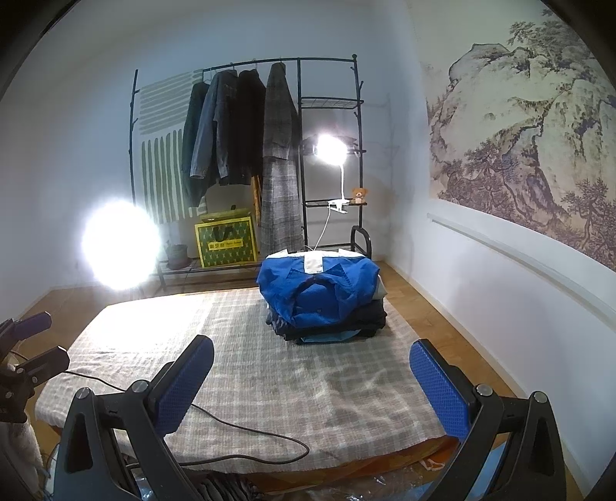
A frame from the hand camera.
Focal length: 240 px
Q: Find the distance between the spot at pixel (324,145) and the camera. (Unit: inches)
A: 42.9in, roughly.
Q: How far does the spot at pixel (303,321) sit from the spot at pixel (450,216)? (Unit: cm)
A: Approximately 101.3cm.
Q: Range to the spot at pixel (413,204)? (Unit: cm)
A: It's about 141.4cm away.
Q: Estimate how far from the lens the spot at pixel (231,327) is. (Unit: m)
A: Looks like 0.604m.
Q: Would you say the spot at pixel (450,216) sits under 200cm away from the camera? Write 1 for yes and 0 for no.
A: 1
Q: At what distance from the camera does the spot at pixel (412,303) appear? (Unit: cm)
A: It's about 130.6cm away.
